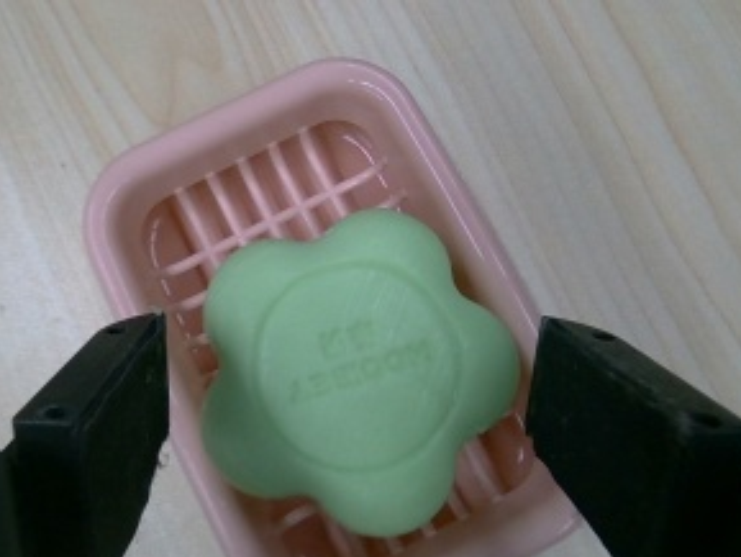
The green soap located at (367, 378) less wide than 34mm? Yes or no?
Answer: no
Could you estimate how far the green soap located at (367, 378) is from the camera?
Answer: approx. 0.104m
